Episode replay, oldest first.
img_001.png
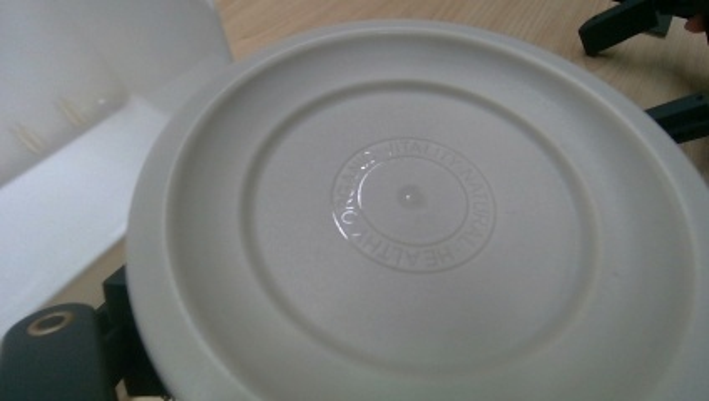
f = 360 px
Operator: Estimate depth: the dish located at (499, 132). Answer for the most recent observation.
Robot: 105 millimeters
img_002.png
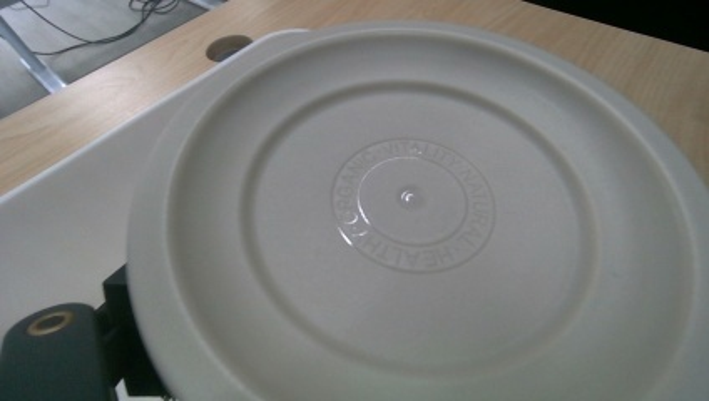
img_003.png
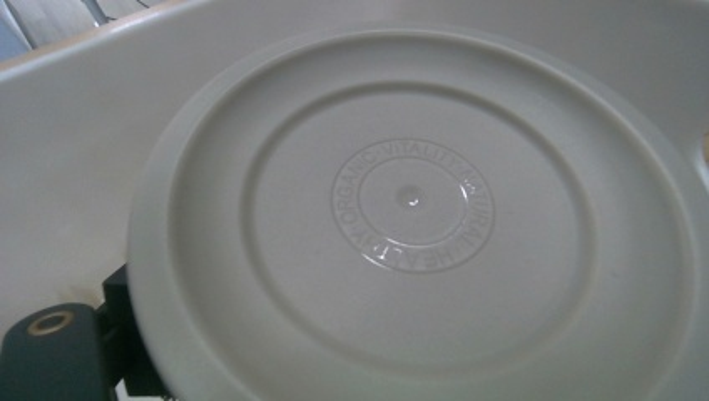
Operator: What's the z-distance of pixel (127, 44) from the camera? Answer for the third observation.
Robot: 105 millimeters
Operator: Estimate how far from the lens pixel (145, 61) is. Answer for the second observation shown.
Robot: 369 millimeters
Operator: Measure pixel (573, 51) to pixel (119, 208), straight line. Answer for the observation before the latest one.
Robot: 386 millimeters
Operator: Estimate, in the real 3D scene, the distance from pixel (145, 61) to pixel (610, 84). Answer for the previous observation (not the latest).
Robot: 439 millimeters
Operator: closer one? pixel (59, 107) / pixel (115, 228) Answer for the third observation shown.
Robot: pixel (59, 107)
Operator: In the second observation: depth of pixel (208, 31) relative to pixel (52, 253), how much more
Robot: 229 millimeters
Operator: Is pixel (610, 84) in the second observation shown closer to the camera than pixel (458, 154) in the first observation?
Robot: nope
